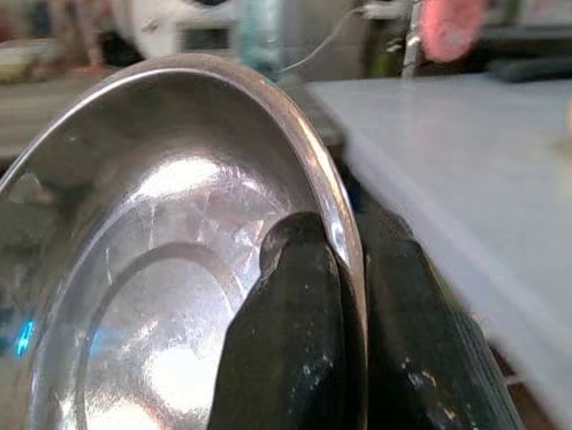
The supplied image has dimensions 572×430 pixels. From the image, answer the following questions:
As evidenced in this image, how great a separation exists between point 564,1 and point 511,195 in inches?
27.91

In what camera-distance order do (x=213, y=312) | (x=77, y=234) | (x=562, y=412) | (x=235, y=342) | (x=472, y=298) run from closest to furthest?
1. (x=235, y=342)
2. (x=213, y=312)
3. (x=77, y=234)
4. (x=562, y=412)
5. (x=472, y=298)

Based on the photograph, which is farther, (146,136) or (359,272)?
(146,136)

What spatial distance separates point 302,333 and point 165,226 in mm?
108

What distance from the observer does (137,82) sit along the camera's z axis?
0.134m

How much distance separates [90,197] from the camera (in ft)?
0.562

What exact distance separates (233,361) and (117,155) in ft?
0.387

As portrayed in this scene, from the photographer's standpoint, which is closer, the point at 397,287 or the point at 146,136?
the point at 397,287

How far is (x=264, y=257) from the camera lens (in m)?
0.089

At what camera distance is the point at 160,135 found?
0.499 ft

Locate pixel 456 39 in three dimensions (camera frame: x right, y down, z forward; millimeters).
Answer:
(303, -311, 819)

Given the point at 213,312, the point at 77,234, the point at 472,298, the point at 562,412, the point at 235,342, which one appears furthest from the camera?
the point at 472,298

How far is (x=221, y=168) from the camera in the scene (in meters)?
0.146

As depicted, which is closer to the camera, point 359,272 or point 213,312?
point 359,272

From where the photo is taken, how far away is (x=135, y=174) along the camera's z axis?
165 mm

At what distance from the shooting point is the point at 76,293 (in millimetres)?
175

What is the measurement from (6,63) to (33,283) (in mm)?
874

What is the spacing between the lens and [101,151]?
6.33 inches

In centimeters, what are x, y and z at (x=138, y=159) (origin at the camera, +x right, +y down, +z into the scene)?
(-5.0, -1.9, 16.2)

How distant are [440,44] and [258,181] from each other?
2.567ft

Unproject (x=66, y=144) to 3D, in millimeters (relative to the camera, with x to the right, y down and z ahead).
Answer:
(-73, -23, 158)

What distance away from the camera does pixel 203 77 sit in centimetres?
11.8
